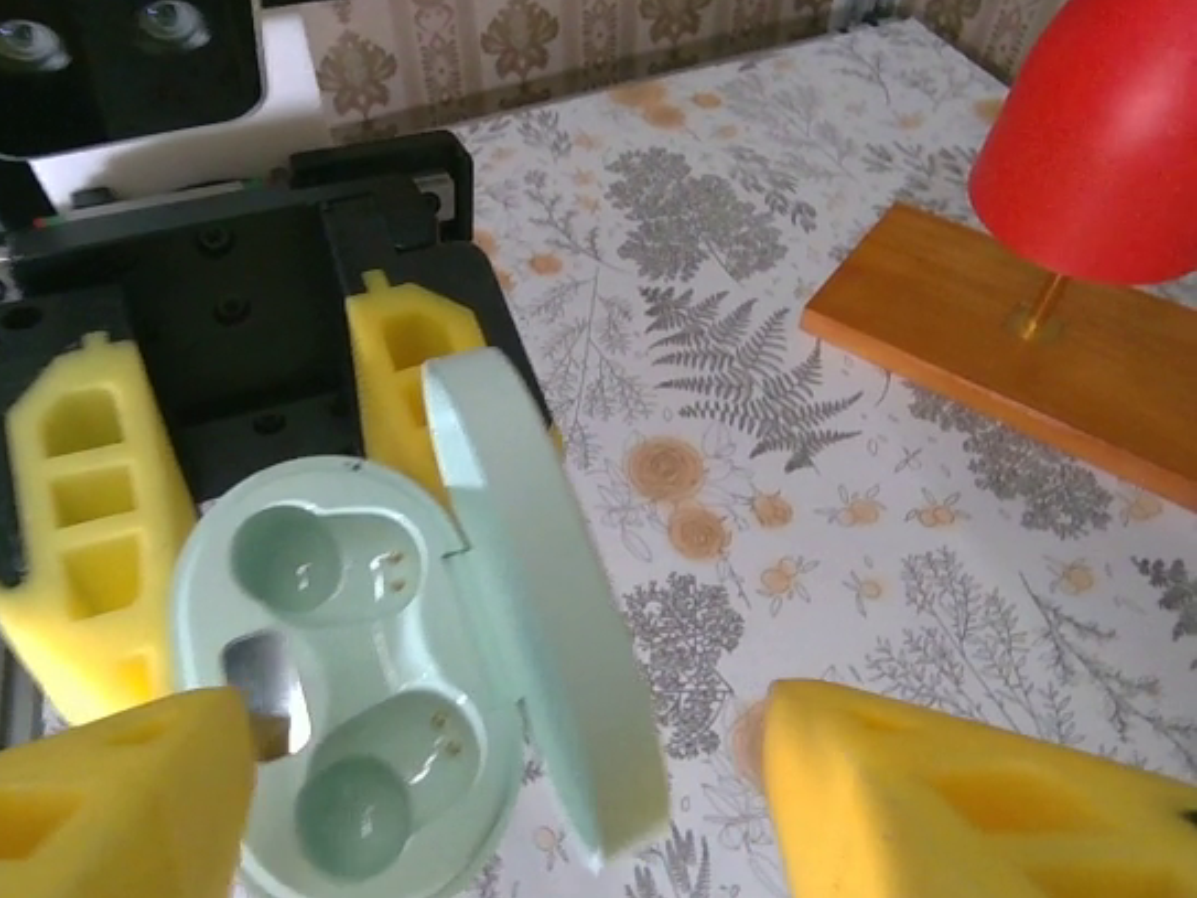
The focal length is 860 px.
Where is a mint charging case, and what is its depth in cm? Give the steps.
Location: (435, 632)
Endpoints: (339, 458), (473, 871)
Size in the image = sqrt((473 - 339)^2 + (871 - 458)^2) = 434 px
True size ≈ 5.5 cm
Depth = focal length * true size / size in the image = 860 * 5.5 / 434 = 10.9 cm
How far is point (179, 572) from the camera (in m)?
0.113
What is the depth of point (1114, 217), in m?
0.267
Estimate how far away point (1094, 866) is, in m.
0.058
